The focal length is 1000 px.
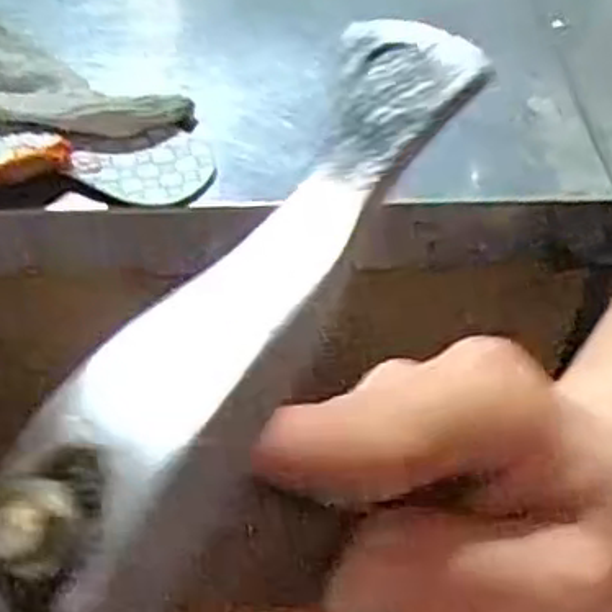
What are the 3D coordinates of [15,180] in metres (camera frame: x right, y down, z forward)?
(-0.128, -0.055, 0.438)

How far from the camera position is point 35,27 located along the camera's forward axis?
0.537 meters

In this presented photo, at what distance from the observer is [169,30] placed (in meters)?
0.553

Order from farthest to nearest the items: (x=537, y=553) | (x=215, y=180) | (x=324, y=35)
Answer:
1. (x=324, y=35)
2. (x=215, y=180)
3. (x=537, y=553)

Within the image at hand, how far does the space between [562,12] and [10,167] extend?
1.064 ft

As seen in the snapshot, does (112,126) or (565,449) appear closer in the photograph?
(565,449)

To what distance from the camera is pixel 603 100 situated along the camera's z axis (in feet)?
1.740

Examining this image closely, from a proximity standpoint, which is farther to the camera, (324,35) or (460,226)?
(324,35)

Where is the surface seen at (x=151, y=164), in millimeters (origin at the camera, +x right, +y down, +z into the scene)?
(-71, -65, 461)

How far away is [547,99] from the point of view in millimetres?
525

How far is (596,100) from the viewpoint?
0.530 metres

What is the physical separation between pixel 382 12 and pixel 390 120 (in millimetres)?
87

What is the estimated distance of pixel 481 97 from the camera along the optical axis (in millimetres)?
521

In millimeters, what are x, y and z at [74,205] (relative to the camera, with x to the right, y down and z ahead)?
(-105, -46, 450)

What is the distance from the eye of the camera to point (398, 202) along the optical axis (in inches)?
18.38

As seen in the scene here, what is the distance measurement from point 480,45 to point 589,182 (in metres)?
0.115

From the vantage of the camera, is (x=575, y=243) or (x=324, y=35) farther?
(x=324, y=35)

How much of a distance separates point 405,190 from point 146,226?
0.396 ft

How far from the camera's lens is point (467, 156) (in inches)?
19.14

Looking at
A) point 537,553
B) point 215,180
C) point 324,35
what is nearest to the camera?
point 537,553

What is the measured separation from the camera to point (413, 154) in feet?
1.583

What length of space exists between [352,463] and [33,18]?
44.8 cm
